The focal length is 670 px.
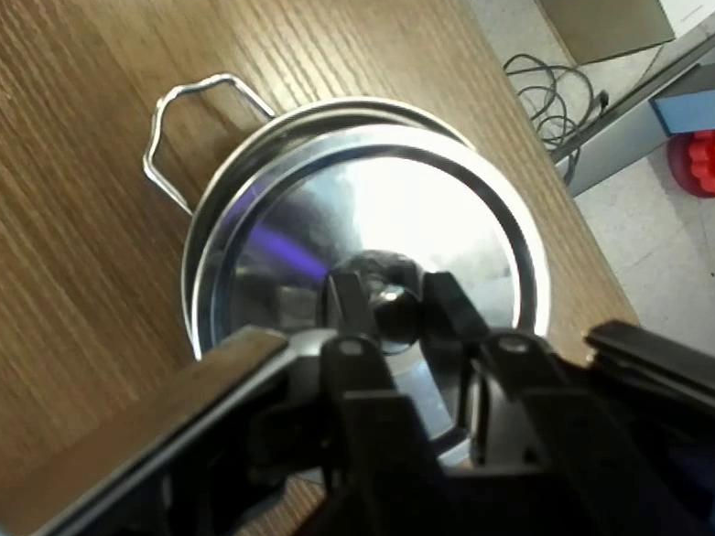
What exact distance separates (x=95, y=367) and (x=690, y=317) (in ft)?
4.292

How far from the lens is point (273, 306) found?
0.599 feet

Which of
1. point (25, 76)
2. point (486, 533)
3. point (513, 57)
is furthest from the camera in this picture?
point (513, 57)

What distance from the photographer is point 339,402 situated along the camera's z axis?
111 millimetres

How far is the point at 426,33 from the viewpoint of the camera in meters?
0.230

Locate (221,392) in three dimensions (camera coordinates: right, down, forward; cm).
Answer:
(-2.3, 2.1, 11.2)

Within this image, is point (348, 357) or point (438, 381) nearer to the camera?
point (348, 357)

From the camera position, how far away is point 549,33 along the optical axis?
1098mm

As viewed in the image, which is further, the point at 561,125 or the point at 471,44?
the point at 561,125

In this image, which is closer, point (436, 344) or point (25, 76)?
point (436, 344)

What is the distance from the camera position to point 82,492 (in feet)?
0.287

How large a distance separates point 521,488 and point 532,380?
27 mm

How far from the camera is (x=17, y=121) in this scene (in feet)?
0.615

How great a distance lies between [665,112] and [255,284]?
1.123 meters

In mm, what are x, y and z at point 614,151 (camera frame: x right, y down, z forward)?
(413, -190, 1132)

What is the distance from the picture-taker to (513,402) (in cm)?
11.4

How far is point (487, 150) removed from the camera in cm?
24.4

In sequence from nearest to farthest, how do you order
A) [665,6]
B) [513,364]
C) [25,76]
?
[513,364] → [25,76] → [665,6]

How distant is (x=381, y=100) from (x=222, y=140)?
0.052 m

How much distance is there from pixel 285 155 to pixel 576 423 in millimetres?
99

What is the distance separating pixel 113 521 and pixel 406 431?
4.2cm

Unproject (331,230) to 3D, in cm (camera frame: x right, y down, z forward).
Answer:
(-0.7, -1.0, 18.0)

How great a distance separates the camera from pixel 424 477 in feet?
0.298
